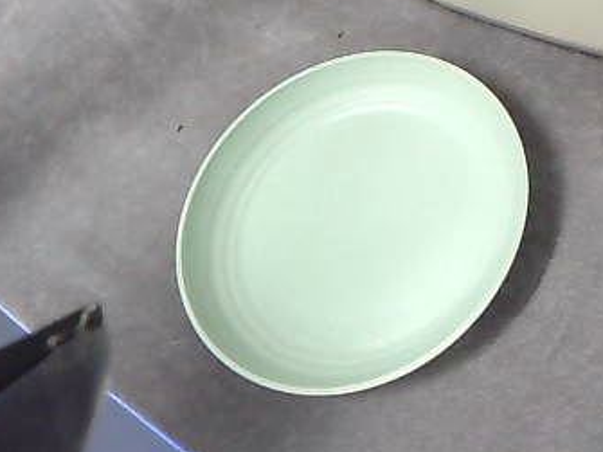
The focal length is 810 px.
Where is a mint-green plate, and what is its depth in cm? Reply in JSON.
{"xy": [351, 226], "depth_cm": 44.4}
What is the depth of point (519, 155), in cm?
40.6
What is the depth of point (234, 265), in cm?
45.8
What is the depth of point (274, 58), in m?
0.535
